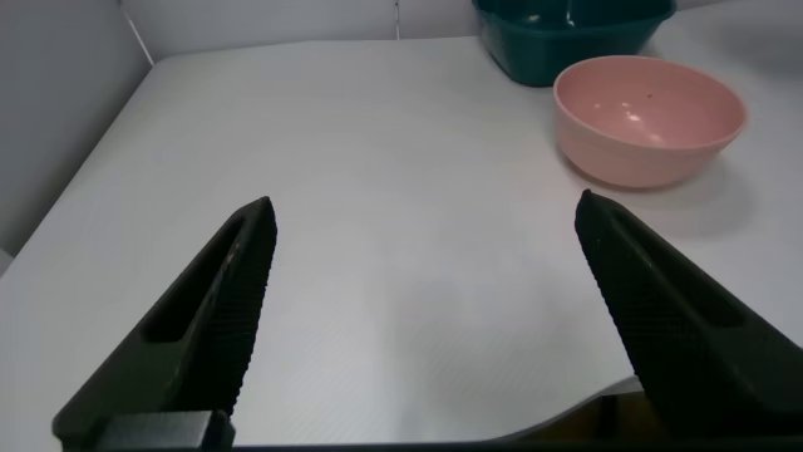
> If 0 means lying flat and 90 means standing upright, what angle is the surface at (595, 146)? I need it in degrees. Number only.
76
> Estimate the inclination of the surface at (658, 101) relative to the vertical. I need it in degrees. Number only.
15
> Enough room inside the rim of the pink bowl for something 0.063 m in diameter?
Yes
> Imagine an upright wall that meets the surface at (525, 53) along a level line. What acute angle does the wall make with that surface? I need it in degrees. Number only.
23
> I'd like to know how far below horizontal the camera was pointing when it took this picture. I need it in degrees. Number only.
47
